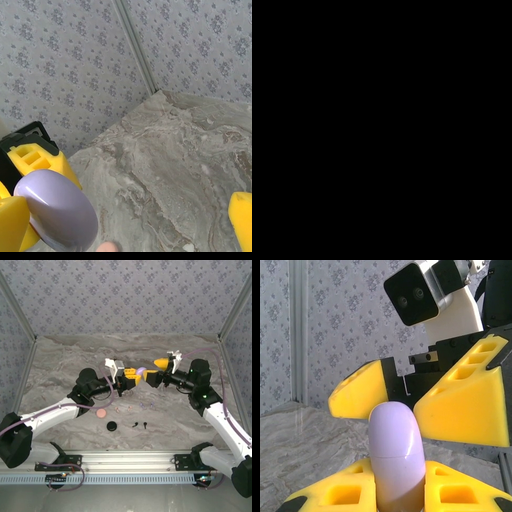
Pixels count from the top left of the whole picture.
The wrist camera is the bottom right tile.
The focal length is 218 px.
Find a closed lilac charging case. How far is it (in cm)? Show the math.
Location: (395, 454)
Endpoints: (371, 464), (424, 456)
Apparent size = √((424 − 371)² + (464 − 456)²) = 54 px
Physical size ≈ 1.9 cm
Depth = focal length × physical size ÷ apparent size = 218 × 1.9 ÷ 54 = 7.7 cm
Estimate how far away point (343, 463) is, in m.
0.52
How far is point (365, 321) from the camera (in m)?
0.67
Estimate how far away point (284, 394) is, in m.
0.77
